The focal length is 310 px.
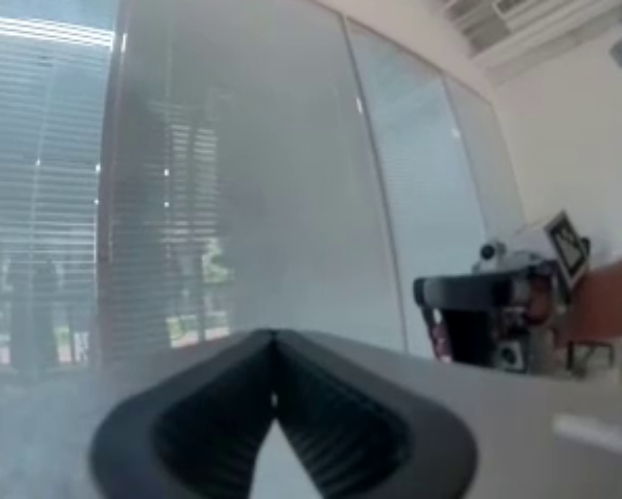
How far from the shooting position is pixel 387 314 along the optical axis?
1.232 metres

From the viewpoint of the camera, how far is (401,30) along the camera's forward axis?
1.753 metres

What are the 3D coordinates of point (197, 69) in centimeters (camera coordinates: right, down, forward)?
(-34.1, -54.4, 81.4)

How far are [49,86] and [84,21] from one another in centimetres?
24.5

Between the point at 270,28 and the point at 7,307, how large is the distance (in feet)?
4.077

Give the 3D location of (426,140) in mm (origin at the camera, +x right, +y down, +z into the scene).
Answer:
(645, -565, 1631)

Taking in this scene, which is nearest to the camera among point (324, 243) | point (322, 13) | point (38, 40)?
point (38, 40)

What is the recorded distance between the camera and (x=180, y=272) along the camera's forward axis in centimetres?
74.9

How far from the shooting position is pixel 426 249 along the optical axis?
145.7cm

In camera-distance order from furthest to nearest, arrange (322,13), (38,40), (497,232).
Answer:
(497,232) → (322,13) → (38,40)

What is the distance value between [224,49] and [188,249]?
683mm

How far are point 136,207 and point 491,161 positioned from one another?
2.510 m

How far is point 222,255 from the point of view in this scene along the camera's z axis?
2.715ft

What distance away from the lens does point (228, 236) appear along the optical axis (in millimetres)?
843

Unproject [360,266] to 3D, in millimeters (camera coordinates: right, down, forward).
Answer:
(176, 62, 1159)

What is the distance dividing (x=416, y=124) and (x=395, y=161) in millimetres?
380

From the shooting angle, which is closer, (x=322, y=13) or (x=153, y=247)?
(x=153, y=247)

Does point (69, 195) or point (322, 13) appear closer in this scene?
point (69, 195)

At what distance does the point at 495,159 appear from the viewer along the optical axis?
2372 millimetres

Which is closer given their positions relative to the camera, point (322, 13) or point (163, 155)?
point (163, 155)

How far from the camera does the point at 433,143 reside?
5.509 ft

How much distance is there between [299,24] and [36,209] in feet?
4.006

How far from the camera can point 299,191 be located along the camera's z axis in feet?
3.349
